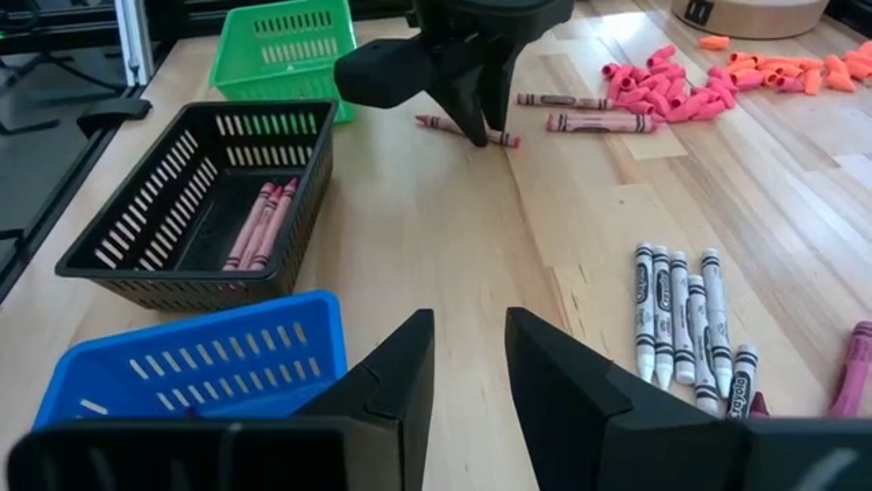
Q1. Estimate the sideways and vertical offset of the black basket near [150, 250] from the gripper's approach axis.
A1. Shift 18.0cm left and 3.8cm down.

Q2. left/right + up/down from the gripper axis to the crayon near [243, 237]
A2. It's 13.2cm left and 3.7cm down in the gripper's frame.

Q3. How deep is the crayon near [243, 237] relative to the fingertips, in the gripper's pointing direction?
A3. The crayon near [243, 237]: 17.0cm.

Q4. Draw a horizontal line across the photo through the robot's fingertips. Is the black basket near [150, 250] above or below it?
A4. The black basket near [150, 250] appears above the robot's fingertips in the photo.

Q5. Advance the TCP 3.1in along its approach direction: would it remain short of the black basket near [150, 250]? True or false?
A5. true

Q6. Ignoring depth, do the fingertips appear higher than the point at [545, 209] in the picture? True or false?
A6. False.

